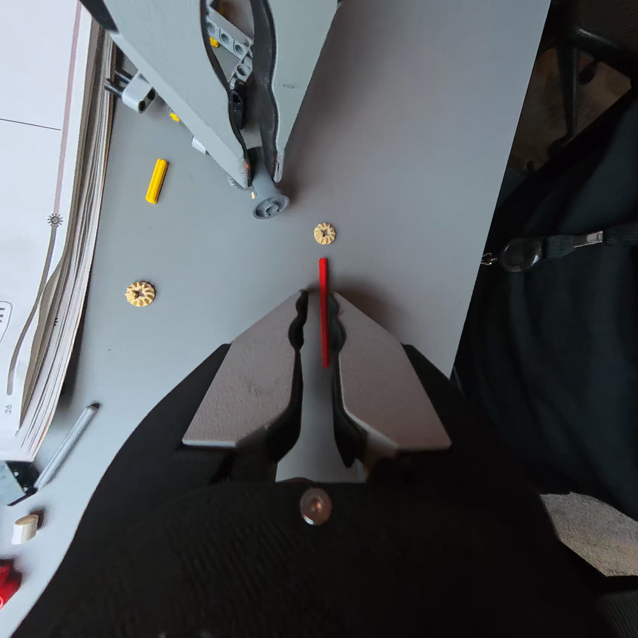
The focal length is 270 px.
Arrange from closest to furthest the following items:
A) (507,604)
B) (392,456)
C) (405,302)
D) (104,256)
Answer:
(507,604)
(392,456)
(104,256)
(405,302)

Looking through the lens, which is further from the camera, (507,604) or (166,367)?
(166,367)

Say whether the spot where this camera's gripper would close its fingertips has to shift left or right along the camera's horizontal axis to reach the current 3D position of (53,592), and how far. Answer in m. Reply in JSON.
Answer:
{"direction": "left", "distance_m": 0.042}

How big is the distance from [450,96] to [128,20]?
0.199m

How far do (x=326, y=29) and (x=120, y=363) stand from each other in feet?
0.523

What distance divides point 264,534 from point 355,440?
1.24 inches

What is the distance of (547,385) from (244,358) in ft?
0.846

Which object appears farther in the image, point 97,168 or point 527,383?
point 527,383

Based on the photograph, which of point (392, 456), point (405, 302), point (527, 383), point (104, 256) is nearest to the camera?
point (392, 456)

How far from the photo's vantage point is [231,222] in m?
0.150

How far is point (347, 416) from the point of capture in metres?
0.070

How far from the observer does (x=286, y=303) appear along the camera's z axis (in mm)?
119

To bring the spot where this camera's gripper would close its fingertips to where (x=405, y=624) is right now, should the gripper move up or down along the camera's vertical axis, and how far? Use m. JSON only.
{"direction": "down", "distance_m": 0.058}

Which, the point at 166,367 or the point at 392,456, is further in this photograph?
the point at 166,367

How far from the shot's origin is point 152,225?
0.462ft

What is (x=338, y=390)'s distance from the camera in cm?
7.8

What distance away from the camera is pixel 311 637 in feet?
0.120

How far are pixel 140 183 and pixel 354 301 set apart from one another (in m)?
0.132

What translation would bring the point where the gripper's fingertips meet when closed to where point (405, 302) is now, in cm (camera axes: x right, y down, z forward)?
(5.6, 0.5, 1.8)

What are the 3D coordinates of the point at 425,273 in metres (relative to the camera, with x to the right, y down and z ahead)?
(0.069, -0.030, 0.175)

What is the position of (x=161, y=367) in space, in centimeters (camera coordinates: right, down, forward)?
(-8.1, 2.5, 13.8)

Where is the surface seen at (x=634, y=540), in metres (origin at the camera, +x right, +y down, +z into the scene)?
(1.277, 0.895, 1.083)

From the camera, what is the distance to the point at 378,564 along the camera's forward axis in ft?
0.141

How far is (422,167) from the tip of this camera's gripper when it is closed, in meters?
0.113

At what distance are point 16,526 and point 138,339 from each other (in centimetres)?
9.0

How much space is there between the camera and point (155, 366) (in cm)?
13.8

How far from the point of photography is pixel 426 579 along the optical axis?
0.136ft
